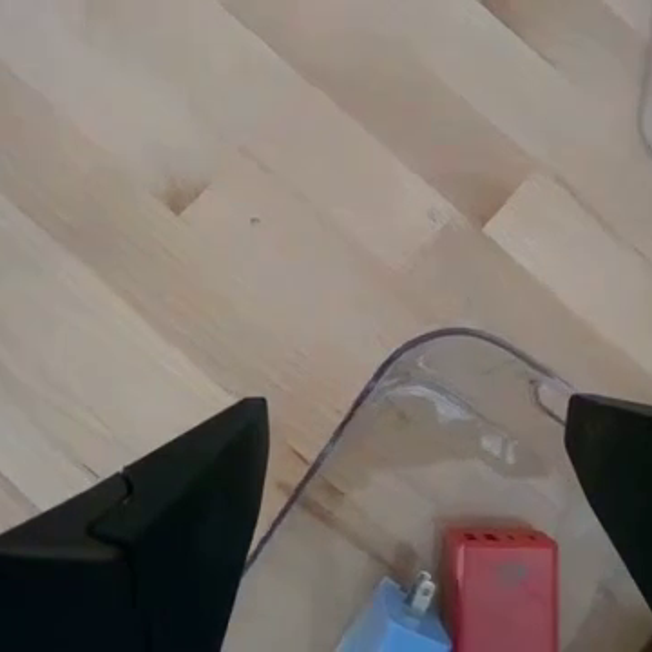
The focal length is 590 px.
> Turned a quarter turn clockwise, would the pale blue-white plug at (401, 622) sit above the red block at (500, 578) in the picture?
yes
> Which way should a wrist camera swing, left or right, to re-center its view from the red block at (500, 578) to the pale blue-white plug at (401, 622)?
left
